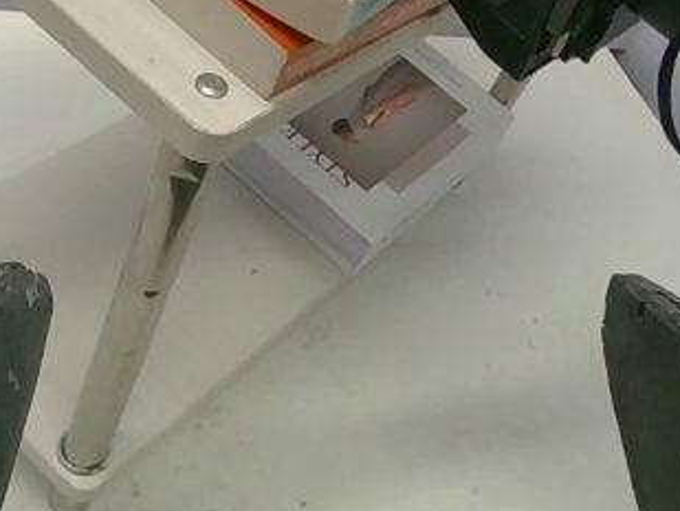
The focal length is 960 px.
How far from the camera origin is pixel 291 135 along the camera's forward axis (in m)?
0.693

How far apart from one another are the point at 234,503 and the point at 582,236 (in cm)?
44.4

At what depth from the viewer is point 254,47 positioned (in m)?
0.331

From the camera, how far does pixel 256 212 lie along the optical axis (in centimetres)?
69.3

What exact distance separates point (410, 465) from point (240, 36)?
1.410 ft

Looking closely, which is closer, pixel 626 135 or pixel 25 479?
pixel 25 479

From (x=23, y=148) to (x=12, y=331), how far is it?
63.6cm

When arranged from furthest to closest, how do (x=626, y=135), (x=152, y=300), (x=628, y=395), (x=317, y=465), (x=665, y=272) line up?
1. (x=626, y=135)
2. (x=665, y=272)
3. (x=317, y=465)
4. (x=152, y=300)
5. (x=628, y=395)

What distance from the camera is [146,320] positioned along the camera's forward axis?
0.426 metres

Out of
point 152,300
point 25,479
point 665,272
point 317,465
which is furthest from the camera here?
point 665,272

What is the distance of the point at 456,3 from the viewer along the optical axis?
1.248 feet

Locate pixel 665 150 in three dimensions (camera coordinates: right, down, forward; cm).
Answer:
(36.3, -11.7, 104.8)

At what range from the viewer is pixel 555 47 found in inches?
14.53

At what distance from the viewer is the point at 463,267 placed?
0.825m

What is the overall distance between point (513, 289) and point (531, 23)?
0.488m

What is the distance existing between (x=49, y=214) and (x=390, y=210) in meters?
0.235

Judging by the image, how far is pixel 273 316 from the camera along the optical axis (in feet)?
2.124

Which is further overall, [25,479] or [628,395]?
[25,479]

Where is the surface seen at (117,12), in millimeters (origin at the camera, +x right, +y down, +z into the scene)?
(-80, -88, 340)

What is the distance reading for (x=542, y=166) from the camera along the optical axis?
94.9 cm

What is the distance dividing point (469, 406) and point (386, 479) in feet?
0.328

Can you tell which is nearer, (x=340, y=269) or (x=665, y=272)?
(x=340, y=269)

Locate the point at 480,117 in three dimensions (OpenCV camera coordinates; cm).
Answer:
(11.7, -11.5, 78.6)
